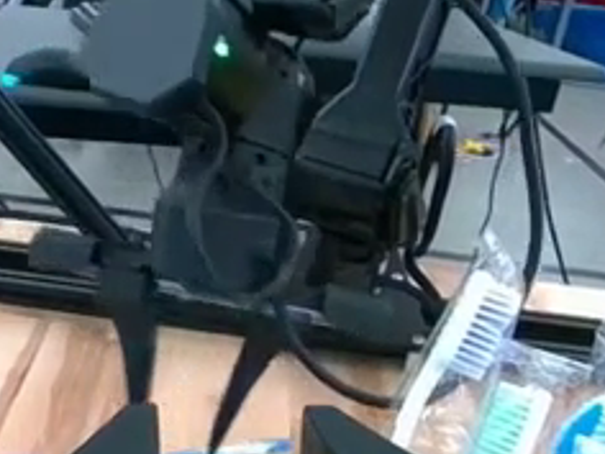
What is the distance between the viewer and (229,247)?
0.38 m

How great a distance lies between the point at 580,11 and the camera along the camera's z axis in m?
6.04

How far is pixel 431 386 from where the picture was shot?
10.38 inches

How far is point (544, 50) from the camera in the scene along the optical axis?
46.46 inches

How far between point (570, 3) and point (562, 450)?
239.25 inches

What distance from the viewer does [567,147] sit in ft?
15.30

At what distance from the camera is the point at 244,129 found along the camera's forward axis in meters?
0.39

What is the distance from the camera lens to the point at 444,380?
0.912ft

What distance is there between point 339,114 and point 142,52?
0.796 feet

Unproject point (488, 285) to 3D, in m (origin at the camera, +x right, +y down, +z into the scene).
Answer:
(0.053, 0.018, 0.258)

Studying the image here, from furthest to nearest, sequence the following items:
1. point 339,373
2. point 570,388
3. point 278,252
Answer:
point 339,373 → point 278,252 → point 570,388

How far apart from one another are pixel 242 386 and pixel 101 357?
0.624 feet

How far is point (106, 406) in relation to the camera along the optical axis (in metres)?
0.52

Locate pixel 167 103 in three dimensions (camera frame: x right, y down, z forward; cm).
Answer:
(-5.7, -5.1, 34.6)

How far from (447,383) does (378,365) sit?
35.5cm

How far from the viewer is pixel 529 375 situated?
275 mm

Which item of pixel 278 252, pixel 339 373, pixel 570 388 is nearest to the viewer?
pixel 570 388

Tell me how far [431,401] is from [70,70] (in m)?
0.79

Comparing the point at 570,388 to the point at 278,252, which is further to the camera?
the point at 278,252

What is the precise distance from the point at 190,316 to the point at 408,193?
18.2 centimetres

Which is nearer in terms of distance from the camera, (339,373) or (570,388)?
(570,388)

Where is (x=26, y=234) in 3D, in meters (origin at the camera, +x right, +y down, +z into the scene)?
(-0.242, 0.006, 0.701)
